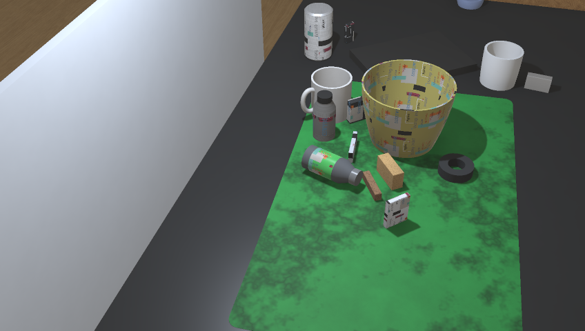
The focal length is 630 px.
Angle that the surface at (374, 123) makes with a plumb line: 11°
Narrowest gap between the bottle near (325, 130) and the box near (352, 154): 0.038 m
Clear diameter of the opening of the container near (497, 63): 0.073 m
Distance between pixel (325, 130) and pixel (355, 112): 0.091 m
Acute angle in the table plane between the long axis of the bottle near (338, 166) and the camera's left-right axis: 36°
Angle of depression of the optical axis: 40°
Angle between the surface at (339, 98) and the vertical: 1°
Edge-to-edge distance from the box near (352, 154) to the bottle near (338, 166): 0.028 m
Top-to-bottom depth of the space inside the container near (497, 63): 0.078 m
